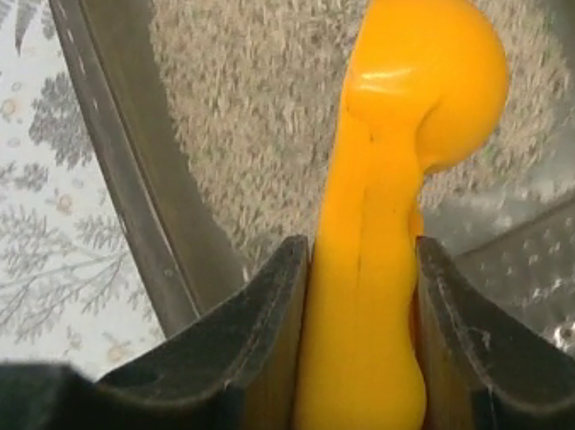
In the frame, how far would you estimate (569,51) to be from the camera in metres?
0.336

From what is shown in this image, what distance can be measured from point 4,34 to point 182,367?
1.368 ft

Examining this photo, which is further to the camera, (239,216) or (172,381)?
(239,216)

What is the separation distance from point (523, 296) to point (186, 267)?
148 millimetres

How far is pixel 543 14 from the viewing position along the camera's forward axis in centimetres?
34.3

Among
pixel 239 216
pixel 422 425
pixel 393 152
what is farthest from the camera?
pixel 239 216

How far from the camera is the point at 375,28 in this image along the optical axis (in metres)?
0.183

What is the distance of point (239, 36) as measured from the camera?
0.381 meters

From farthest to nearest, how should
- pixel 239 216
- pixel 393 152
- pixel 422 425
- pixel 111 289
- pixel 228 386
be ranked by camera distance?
pixel 111 289 → pixel 239 216 → pixel 393 152 → pixel 422 425 → pixel 228 386

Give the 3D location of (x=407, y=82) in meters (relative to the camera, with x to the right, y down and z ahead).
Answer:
(0.031, -0.035, 0.171)

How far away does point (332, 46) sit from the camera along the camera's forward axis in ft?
1.192

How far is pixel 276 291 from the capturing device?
111 millimetres

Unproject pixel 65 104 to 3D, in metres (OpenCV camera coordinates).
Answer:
(-0.136, -0.069, 0.428)

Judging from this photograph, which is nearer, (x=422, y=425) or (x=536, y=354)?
(x=536, y=354)

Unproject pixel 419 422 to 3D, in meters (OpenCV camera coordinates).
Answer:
(0.021, 0.033, 0.106)

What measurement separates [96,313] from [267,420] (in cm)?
35.6

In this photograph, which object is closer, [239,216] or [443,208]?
[443,208]

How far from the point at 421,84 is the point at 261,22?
0.221 meters

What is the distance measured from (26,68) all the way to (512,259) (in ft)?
1.057

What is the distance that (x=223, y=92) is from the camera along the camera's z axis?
15.32 inches

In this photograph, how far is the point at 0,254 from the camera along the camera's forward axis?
43.9 cm

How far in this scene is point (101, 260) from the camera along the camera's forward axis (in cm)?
42.1
